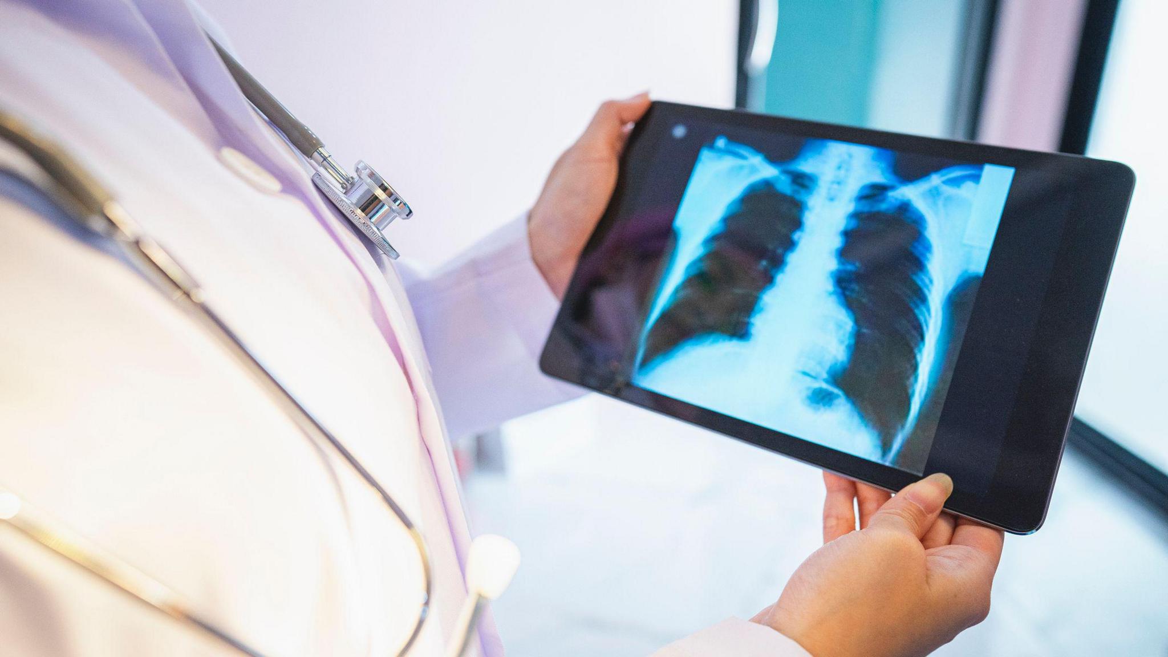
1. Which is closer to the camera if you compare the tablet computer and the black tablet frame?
the black tablet frame
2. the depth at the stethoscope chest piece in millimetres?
332 millimeters
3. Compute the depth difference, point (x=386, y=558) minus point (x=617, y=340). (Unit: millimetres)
-151 millimeters
